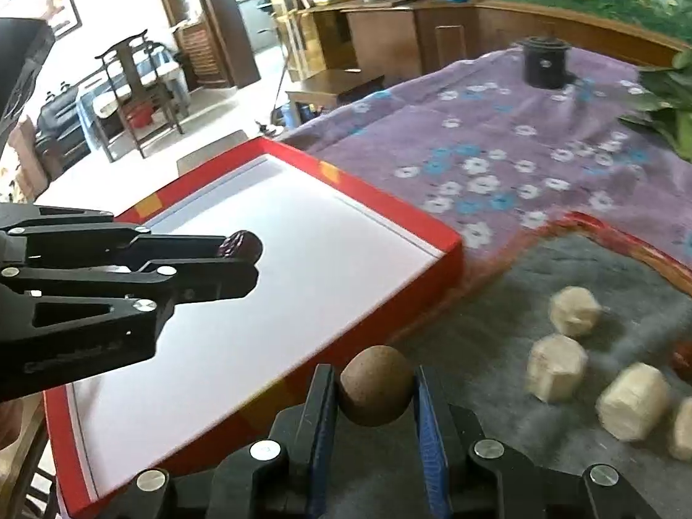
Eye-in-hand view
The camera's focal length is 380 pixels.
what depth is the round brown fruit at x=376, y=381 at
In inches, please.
4.3 in
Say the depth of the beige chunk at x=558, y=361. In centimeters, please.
15.6 cm
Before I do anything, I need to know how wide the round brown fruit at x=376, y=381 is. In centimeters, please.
2.5 cm
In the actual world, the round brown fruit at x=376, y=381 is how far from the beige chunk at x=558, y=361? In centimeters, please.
9.7 cm
